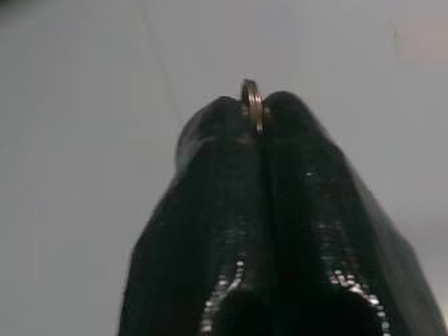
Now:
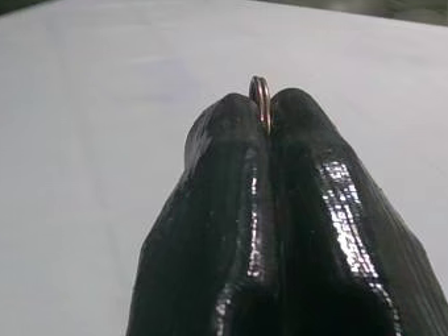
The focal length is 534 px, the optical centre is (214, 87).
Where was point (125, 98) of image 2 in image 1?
[204, 51]
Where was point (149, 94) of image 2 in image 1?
[231, 41]
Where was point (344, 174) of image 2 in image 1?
on the gripper
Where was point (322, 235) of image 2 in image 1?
on the gripper
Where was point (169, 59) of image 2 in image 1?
out of view
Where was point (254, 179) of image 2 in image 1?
on the gripper
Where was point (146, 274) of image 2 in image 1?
on the gripper
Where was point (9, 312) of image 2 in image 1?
out of view
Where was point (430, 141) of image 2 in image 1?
out of view
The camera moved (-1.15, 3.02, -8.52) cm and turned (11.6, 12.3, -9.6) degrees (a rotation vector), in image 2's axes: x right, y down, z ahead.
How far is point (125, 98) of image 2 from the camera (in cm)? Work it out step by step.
In image 1: (204, 51)
Lens distortion: small
Without the rotation = (204, 51) rotated by (-11.6, -12.3, 9.6) degrees = (84, 149)
Disparity in y = 149 - 98 = 51 px
Pixels from centre = 149 - 87 = 62 px
Depth = (focal length * move down - pixels from centre * move ahead) / disparity = (534 * 3.02 - 62 * (-8.52)) / 51 = (1612.68 - (-528.24)) / 51 = 2140.92 / 51 = 42.0 cm
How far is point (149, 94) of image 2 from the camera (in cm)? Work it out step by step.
In image 1: (231, 41)
Lens distortion: small
Without the rotation = (231, 41) rotated by (-11.6, -12.3, 9.6) degrees = (114, 143)
Disparity in y = 143 - 94 = 49 px
Pixels from centre = 143 - 87 = 56 px
Depth = (focal length * move down - pixels from centre * move ahead) / disparity = (534 * 3.02 - 56 * (-8.52)) / 49 = (1612.68 - (-477.12)) / 49 = 2089.8 / 49 = 42.6 cm
